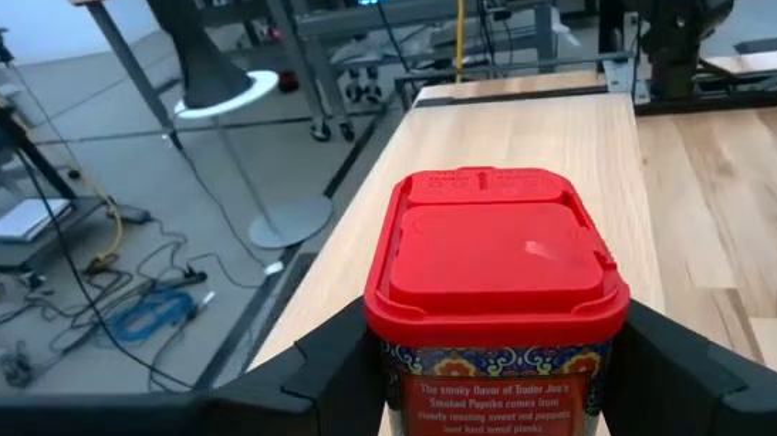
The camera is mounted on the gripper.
> Planning a pinch grasp: is the lid near column 495, row 277 narrower than the 20mm finger gap? Answer yes or no.
No
